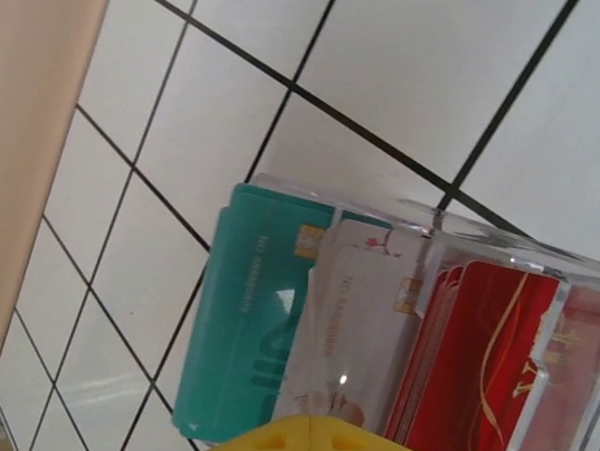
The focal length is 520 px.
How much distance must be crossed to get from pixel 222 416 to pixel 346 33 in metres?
0.17

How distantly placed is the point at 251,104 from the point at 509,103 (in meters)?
0.13

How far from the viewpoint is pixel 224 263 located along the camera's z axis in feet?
0.57

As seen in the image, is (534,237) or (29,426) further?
(29,426)

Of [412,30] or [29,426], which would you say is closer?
[412,30]

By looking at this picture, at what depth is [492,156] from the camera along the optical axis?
0.19 metres

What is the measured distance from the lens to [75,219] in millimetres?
391

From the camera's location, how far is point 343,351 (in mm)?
153

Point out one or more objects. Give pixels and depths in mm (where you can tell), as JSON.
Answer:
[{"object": "clear box", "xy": [539, 291]}, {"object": "white card", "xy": [344, 317], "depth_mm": 152}]

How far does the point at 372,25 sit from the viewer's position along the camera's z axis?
223mm

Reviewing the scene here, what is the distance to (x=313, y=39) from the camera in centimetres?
24.6

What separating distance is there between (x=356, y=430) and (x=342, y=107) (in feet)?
0.57

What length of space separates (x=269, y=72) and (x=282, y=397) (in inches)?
6.49

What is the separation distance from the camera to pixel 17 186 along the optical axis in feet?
1.45

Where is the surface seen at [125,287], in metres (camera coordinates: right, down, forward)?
(-0.116, 0.042, 0.341)

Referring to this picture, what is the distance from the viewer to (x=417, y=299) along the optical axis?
145 mm

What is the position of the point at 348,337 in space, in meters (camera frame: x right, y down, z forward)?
(0.015, 0.033, 0.152)
